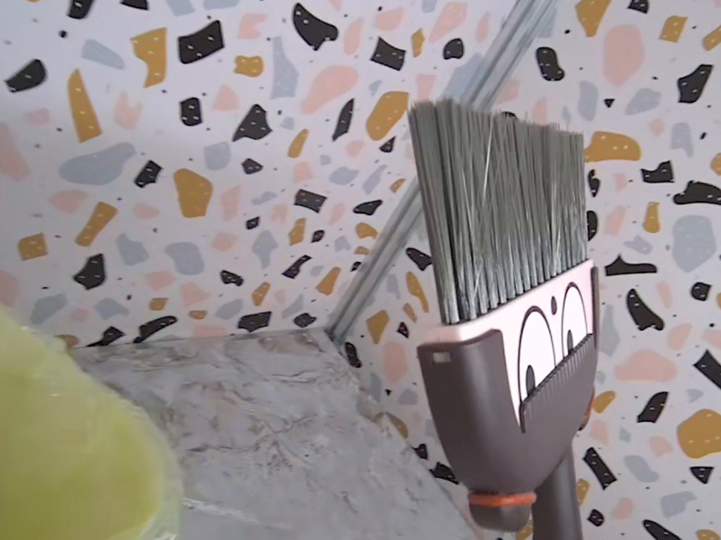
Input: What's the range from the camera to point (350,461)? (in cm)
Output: 71.1
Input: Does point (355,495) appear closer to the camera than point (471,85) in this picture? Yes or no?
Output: yes
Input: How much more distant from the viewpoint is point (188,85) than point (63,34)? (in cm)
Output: 8.1
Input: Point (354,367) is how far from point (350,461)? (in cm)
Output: 26.0
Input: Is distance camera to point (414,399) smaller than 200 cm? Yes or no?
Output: yes
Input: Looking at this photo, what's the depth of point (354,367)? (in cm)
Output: 96.1
